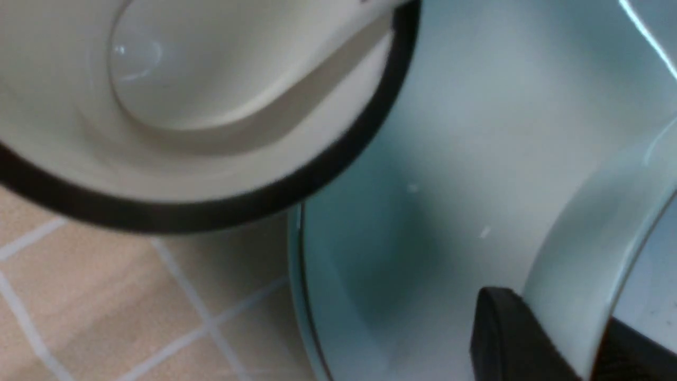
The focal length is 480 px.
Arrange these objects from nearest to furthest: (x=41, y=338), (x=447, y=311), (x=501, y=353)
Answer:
(x=501, y=353), (x=41, y=338), (x=447, y=311)

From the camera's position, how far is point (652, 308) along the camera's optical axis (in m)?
0.170

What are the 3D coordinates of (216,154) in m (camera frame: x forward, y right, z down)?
(0.144, -0.040, -0.013)

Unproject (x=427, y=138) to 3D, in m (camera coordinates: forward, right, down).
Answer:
(0.158, 0.026, -0.020)

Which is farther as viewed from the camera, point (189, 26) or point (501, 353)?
point (189, 26)

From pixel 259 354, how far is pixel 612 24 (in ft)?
0.519

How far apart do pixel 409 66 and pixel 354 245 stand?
2.35 inches

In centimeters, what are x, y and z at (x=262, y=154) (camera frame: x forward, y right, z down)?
(14.6, -2.6, -1.4)

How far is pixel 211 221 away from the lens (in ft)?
0.466

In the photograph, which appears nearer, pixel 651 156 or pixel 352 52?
pixel 352 52

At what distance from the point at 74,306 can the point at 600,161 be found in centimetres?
17.5

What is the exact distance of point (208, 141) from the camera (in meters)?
0.143

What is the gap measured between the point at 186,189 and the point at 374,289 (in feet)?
0.209

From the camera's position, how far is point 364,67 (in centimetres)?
15.0

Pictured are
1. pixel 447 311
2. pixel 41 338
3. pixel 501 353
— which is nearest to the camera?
pixel 501 353

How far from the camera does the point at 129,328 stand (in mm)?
137

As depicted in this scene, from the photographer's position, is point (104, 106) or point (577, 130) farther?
point (577, 130)

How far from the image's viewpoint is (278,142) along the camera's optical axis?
0.483 feet

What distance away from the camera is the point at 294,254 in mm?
145

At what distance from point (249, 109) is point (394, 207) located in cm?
5.4

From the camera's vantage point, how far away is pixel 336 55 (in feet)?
0.487

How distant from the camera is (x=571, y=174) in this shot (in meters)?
0.170

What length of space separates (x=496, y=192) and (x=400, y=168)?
0.119 ft
